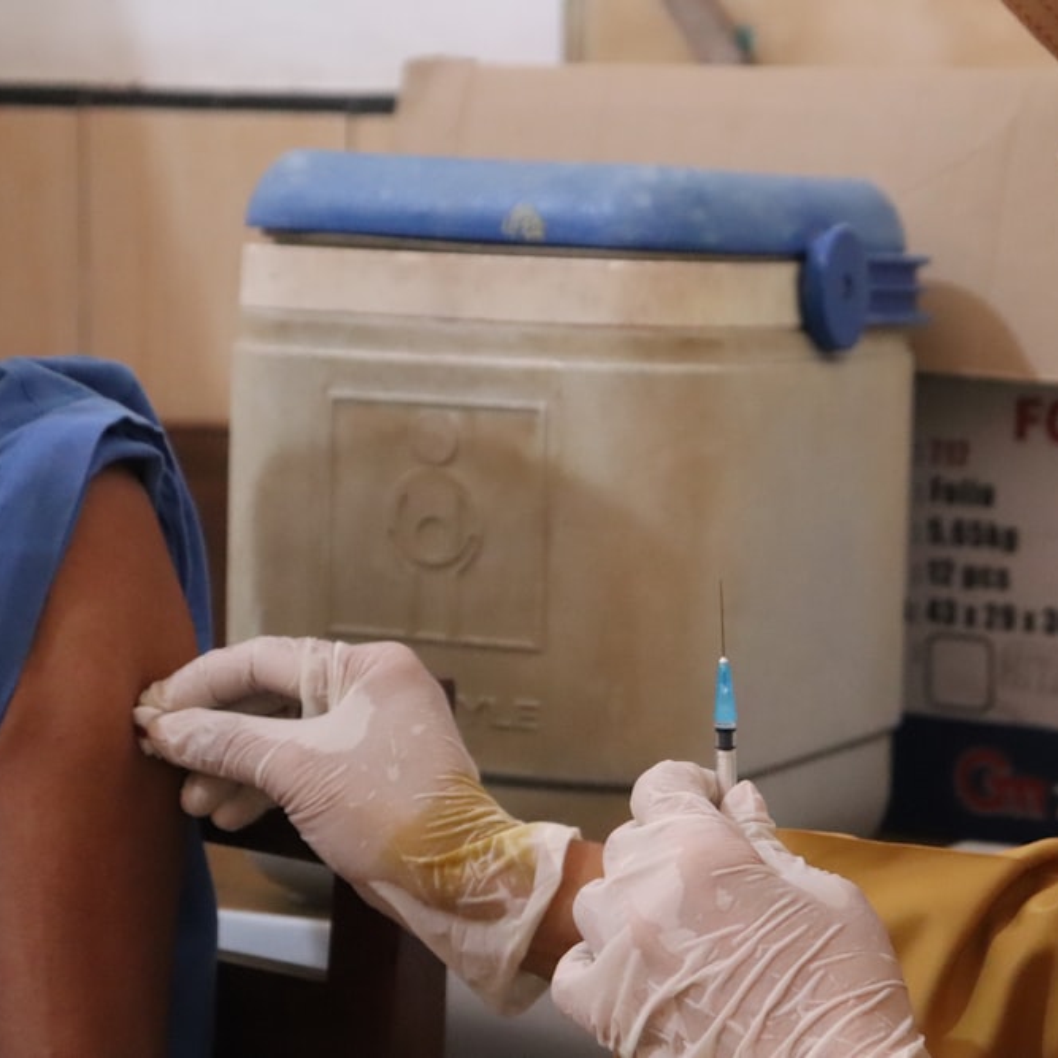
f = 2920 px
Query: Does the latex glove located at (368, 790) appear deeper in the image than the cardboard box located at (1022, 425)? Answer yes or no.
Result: no
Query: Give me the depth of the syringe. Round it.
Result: 1.1 m
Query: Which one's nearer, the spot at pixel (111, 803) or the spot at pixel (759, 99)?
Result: the spot at pixel (111, 803)
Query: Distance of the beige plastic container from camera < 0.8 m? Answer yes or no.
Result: no
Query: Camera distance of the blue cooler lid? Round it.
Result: 1.3 m
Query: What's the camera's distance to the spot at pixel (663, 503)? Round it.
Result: 1.4 m
